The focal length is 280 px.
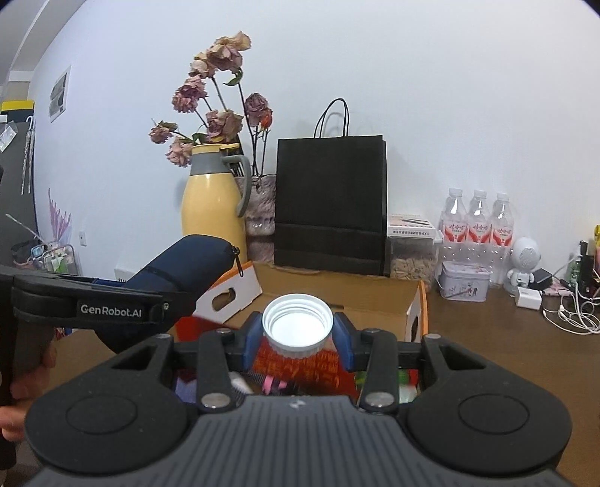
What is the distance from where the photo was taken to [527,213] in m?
0.518

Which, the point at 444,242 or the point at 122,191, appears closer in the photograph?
the point at 444,242

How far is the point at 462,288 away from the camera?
505 mm

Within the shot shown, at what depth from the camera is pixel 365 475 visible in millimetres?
35

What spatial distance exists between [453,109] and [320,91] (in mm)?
341

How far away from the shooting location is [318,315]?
0.469 feet

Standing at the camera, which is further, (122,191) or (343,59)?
(122,191)

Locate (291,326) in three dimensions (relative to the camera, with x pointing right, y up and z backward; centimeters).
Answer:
(-0.4, -3.9, -13.9)

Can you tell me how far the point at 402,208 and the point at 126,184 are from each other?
42.31 inches

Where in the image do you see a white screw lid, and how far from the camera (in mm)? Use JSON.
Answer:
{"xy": [296, 324], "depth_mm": 140}

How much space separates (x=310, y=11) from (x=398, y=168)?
20.64 inches

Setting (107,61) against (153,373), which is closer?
(153,373)

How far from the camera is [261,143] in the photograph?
0.716 m

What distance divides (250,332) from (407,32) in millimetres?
771

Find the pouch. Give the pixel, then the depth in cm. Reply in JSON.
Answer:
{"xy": [180, 277], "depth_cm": 20.5}

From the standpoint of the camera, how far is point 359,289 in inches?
19.10

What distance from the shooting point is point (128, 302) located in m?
0.124

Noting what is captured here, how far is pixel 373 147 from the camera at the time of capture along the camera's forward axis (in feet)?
1.734

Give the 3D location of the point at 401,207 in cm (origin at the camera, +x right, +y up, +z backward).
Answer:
(25.1, 10.5, -64.9)
